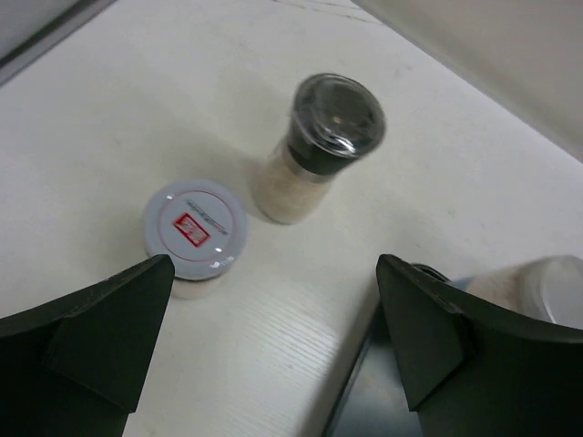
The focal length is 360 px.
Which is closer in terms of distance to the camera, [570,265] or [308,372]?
[570,265]

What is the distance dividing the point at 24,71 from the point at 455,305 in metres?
0.385

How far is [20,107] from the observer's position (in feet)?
0.979

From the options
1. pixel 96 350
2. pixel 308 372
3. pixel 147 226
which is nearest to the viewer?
pixel 96 350

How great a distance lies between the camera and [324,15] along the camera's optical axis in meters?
0.446

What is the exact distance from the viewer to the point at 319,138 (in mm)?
212

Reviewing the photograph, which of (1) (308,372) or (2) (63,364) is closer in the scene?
(2) (63,364)

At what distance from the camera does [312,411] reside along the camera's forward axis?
283mm

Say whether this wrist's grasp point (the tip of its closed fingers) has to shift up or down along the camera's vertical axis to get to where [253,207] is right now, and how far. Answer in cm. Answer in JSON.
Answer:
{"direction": "up", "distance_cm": 3.2}

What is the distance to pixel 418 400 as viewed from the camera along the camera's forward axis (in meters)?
0.104

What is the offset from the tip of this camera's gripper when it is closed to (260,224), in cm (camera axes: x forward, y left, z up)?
(17.5, 1.7, 1.6)

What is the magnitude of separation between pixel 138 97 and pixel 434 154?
0.328 metres

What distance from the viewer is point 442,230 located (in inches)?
15.03

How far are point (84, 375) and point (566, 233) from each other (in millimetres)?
532

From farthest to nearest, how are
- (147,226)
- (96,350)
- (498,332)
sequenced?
(147,226) → (96,350) → (498,332)

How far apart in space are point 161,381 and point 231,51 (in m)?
0.330

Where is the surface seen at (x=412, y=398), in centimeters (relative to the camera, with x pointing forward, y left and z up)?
(10.9, -4.0, -5.4)

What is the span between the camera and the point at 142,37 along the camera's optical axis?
0.357 meters

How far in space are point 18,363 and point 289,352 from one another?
0.810 feet

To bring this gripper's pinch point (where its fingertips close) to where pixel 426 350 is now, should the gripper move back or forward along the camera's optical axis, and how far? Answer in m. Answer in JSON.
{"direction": "back", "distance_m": 0.052}

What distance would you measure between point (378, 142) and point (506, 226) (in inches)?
11.01

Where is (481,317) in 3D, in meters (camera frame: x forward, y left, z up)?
(0.080, -0.044, -0.021)

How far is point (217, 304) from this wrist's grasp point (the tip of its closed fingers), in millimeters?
157

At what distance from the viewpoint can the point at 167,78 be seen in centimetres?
34.9

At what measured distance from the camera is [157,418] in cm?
25.2

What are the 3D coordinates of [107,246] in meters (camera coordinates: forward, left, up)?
(0.281, 0.141, -0.018)

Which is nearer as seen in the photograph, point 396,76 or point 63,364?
point 63,364
